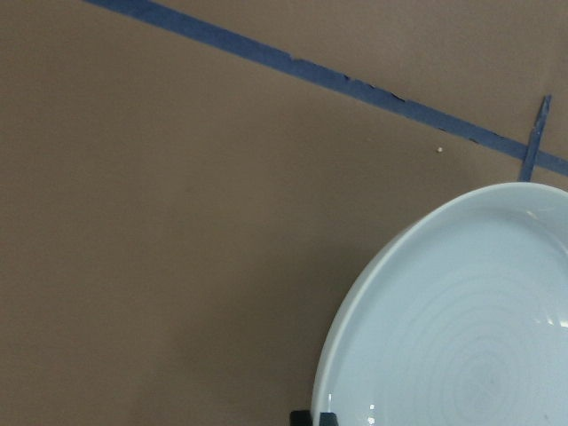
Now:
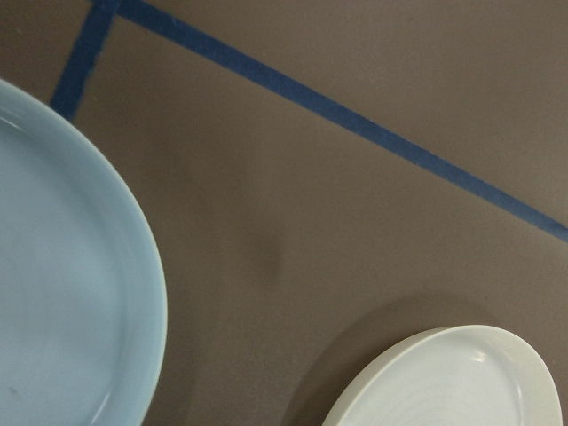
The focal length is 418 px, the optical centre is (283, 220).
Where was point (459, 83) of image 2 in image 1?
out of view
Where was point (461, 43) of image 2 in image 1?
out of view
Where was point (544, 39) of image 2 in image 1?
out of view
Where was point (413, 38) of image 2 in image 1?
out of view
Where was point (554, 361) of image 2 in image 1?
out of view
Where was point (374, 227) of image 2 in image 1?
out of view
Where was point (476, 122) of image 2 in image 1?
out of view
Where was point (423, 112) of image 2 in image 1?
out of view
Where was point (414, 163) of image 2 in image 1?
out of view
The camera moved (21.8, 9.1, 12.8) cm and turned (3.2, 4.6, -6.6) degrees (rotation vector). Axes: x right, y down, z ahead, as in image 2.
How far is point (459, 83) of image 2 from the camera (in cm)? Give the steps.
Match in image 1: out of view, so can't triangulate
Estimated depth ≈ 23.3 cm
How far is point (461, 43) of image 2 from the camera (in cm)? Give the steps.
Match in image 1: out of view, so can't triangulate
Estimated depth ≈ 23.3 cm
